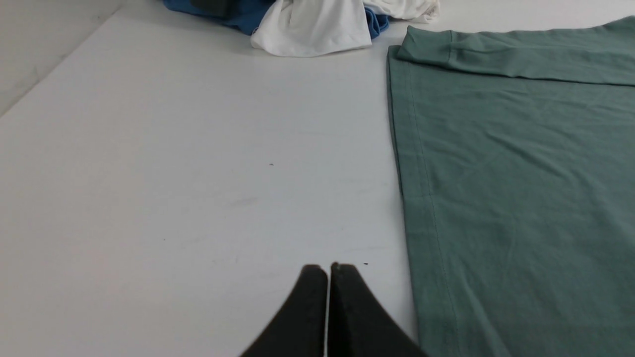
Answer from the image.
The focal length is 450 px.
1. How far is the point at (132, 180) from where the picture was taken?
13.9 in
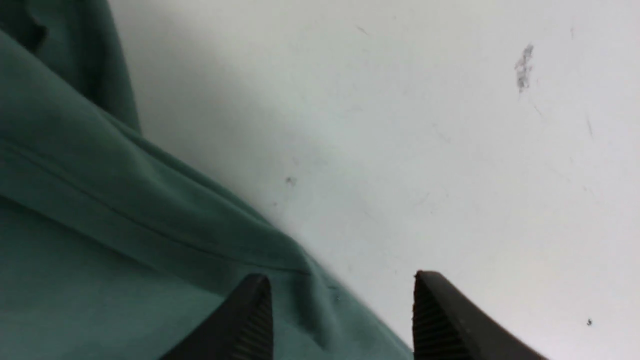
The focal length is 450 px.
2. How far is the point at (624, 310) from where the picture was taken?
7.7 in
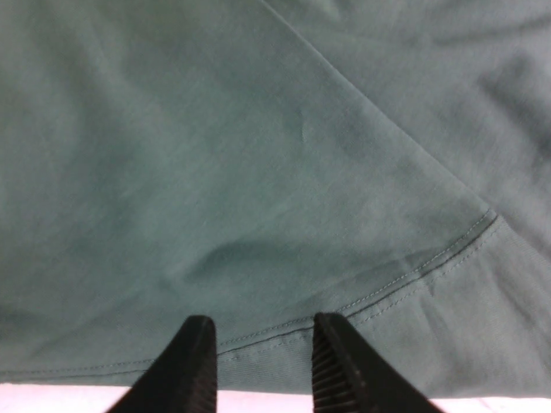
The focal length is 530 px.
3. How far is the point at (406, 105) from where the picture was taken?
8.2 in
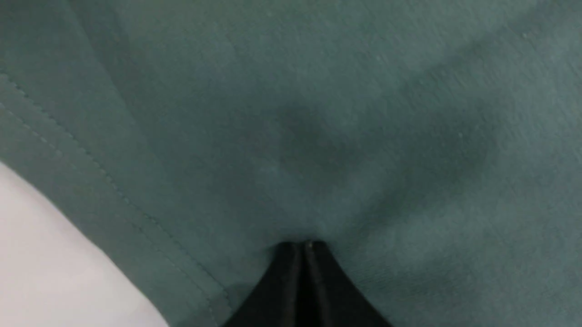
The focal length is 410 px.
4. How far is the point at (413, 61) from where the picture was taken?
3.7 in
